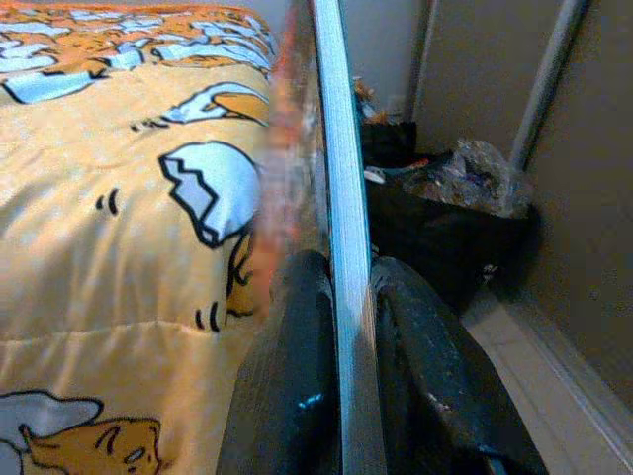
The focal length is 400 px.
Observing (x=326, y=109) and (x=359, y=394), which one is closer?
(x=359, y=394)

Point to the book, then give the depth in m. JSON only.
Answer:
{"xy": [331, 189], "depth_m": 0.100}

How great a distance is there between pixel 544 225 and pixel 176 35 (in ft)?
3.19

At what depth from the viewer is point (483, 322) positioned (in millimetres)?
1037

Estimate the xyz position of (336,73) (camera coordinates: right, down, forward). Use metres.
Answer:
(0.007, -0.045, 0.111)

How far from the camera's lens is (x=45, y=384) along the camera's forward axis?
1.161ft

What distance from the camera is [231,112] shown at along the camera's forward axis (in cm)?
46.5

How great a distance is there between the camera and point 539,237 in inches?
38.83

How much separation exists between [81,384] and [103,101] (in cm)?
31.7

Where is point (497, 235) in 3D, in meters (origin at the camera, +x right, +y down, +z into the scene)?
(0.420, 0.000, 0.905)

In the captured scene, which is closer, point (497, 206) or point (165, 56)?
point (165, 56)

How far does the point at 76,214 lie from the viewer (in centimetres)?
33.4

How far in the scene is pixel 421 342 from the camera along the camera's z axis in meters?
0.07

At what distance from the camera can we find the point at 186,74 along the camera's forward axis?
569mm

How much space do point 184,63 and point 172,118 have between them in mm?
242

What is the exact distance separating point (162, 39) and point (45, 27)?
368 mm

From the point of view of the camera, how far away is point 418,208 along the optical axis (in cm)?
92.2

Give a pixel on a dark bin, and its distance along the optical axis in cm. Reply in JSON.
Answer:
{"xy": [445, 212], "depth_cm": 90.6}

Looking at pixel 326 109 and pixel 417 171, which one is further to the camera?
pixel 417 171
